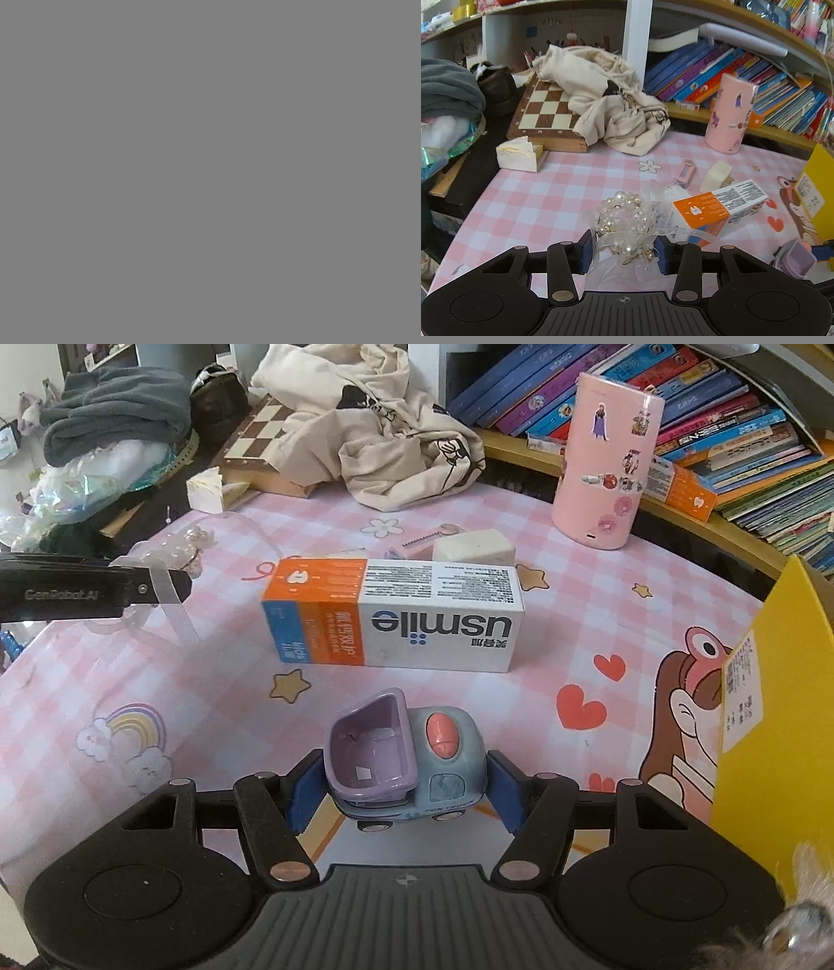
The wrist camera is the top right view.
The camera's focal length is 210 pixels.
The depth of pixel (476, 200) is 25.6 cm.
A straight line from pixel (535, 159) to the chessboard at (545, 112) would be 9.9 cm long.
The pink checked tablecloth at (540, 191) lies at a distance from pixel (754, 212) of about 30.6 cm.
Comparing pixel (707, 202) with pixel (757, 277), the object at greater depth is pixel (707, 202).
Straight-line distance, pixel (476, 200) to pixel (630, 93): 32.0 cm.
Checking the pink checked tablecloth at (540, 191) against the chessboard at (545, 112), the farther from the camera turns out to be the chessboard.
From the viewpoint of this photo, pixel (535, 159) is 30.5 cm away.
